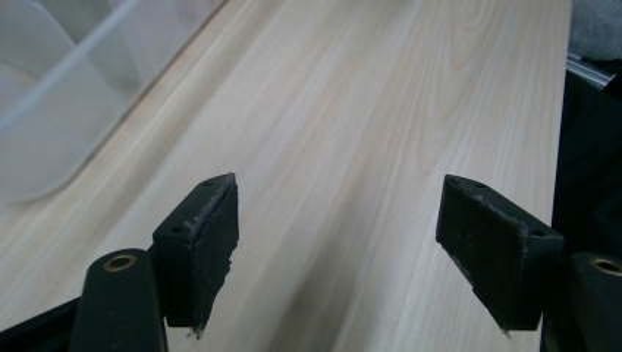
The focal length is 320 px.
Q: Which of these is closer to the viewer: the spot at (34, 41) or the spot at (250, 329)?
A: The spot at (250, 329)
Q: distance camera the spot at (52, 326)
A: 58 mm
Q: Check whether the distance from the camera to the spot at (135, 213) is below 300 mm. Reply YES or NO.
A: YES
Q: Which has more distance from the camera: the spot at (492, 326) or the spot at (289, 60)?
A: The spot at (289, 60)
Q: I want to know how far the spot at (481, 329) is from the camera.
A: 136 mm
